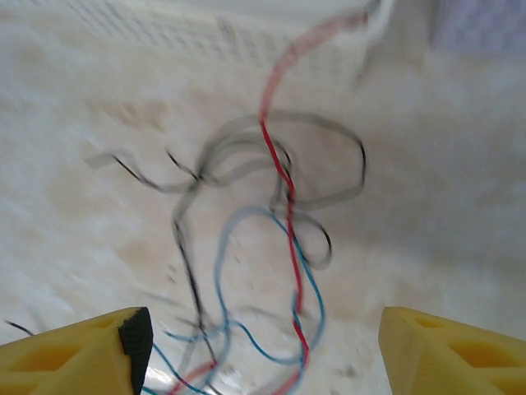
**Question:** How far is the purple basket at column 482, row 26 from me, looking through this camera?
A) 4.3 centimeters B) 9.4 centimeters C) 2.0 centimeters D) 20.5 centimeters
**Answer:** D

**Question:** Forward distance along the tool axis, fingertips to the white basket at column 249, row 36?
A) 7.3 centimeters B) 1.7 centimeters C) 3.5 centimeters D) 15.4 centimeters
**Answer:** D

**Question:** With a tolerance of 4 centimeters, is the gripper pointed at the white basket at column 249, row 36?
A) No B) Yes
**Answer:** A

**Question:** Before grasping the purple basket at column 482, row 26, what lateral and vertical alignment move is needed?
A) left 14.1 centimeters / down 8.4 centimeters B) left 14.1 centimeters / up 8.4 centimeters C) right 14.1 centimeters / down 8.4 centimeters D) right 14.1 centimeters / up 8.4 centimeters
**Answer:** D

